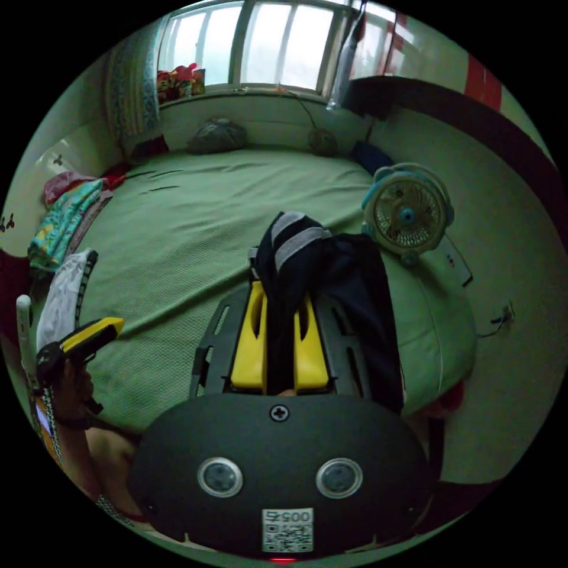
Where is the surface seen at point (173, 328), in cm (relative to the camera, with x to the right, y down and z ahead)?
(-24.2, 8.6, 30.3)

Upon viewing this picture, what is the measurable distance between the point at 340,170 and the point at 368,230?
2.095ft

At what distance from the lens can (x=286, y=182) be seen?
653mm

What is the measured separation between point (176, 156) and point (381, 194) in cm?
132.2

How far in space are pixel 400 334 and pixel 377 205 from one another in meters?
0.382

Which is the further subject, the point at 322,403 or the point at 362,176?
the point at 362,176

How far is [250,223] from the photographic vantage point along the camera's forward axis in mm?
465

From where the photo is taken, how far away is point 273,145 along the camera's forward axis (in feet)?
3.213

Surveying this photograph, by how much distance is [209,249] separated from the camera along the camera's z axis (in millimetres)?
413

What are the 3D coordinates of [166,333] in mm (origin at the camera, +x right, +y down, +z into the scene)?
(-258, 97, 295)

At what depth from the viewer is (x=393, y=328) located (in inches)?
10.42

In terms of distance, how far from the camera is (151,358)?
0.866 ft

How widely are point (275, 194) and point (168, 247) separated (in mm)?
427

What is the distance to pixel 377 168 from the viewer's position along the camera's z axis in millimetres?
850

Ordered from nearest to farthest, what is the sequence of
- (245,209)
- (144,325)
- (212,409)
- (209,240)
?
1. (212,409)
2. (144,325)
3. (209,240)
4. (245,209)

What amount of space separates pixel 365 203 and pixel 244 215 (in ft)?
1.273

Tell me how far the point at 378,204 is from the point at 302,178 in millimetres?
428

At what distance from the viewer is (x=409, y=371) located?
309 mm

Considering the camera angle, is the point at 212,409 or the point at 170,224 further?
the point at 170,224

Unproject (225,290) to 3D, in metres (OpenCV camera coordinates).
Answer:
(-0.134, 0.003, 0.354)

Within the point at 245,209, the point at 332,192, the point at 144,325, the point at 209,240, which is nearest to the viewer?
the point at 144,325

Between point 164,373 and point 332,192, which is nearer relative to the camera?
point 164,373

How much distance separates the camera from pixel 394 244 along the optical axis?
0.460 m
